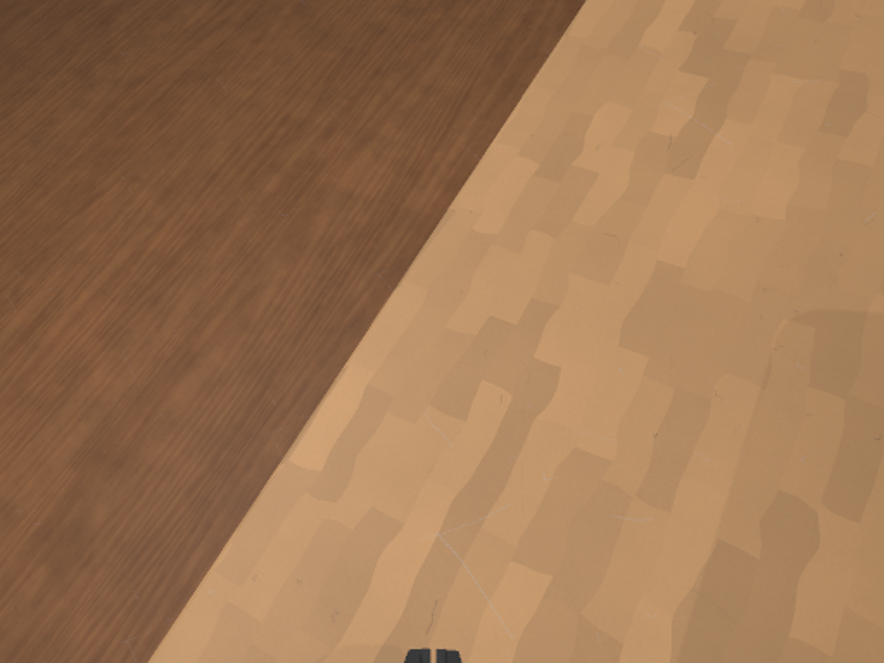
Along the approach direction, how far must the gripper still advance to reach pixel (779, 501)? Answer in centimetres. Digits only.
2.5

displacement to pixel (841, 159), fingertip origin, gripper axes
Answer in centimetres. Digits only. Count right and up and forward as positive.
(12.5, 9.6, 10.0)

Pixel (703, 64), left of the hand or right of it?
right

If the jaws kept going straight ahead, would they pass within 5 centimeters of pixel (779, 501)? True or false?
False.

